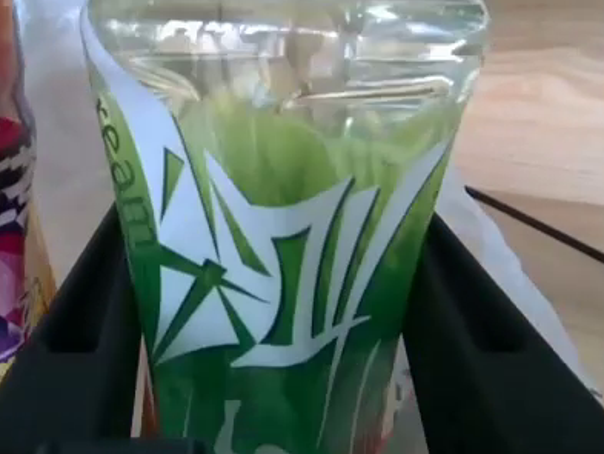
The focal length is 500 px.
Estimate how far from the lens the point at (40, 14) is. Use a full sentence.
From the lens, the point at (40, 14) is about 18.8cm away.
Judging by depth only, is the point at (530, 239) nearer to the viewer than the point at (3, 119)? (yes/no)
no
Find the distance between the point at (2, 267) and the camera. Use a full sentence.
Looking through the camera, the point at (2, 267) is about 10.8cm away.
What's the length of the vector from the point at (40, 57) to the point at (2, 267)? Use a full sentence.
The point at (2, 267) lies at a distance from the point at (40, 57) of about 12.0cm.
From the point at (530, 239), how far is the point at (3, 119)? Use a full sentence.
The straight-line distance between the point at (530, 239) and the point at (3, 119) is 30.1cm.
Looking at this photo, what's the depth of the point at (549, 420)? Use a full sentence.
From the viewpoint of this photo, the point at (549, 420) is 7.4cm away.
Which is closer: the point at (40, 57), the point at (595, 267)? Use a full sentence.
Of the point at (595, 267) and the point at (40, 57), the one nearer the lens is the point at (40, 57).
